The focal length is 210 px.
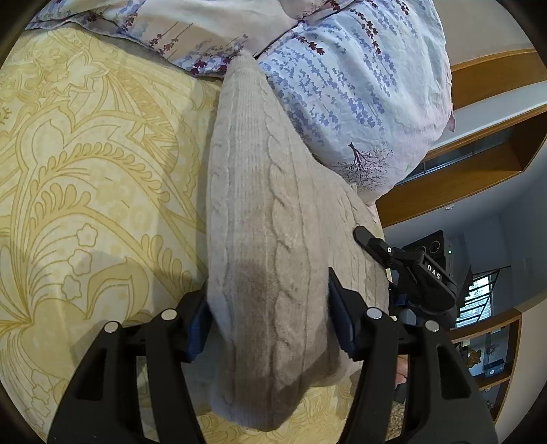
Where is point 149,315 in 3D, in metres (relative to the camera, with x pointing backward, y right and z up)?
(-0.083, -0.061, -0.045)

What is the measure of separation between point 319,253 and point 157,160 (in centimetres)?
10.9

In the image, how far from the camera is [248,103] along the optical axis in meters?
0.12

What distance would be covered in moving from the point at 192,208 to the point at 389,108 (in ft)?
0.88

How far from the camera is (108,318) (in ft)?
0.22

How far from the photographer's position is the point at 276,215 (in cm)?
9.1

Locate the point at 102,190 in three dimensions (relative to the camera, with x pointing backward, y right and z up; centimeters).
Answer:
(-8.0, -8.8, 1.7)

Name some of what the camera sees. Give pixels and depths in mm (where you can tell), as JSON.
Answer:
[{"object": "floral duvet", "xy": [342, 85], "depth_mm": 191}, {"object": "beige cable-knit sweater", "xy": [267, 212]}]

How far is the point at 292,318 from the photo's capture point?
0.08 meters

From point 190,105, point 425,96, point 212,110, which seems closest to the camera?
point 190,105

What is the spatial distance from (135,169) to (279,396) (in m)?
0.14

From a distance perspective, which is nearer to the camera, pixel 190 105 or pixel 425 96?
pixel 190 105

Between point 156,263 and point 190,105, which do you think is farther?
point 190,105

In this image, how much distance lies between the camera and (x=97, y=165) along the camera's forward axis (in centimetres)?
8.0

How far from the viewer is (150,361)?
49 mm

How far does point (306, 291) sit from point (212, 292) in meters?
0.04

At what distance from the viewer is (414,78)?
0.20m

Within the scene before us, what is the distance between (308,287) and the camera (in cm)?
8.8
